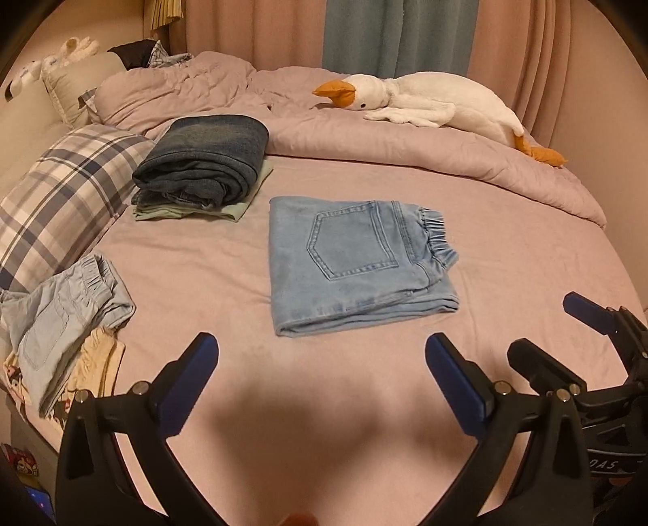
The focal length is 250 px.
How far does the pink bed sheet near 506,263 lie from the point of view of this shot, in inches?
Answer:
roughly 13.7 inches
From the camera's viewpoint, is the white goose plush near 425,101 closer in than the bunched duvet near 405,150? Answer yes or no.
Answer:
no
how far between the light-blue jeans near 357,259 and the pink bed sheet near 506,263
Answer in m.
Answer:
roughly 0.277 meters
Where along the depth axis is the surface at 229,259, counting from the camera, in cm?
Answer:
roughly 33.0 centimeters
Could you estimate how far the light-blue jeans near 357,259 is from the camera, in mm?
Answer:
roughly 311 millimeters
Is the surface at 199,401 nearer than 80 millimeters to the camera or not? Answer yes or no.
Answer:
no
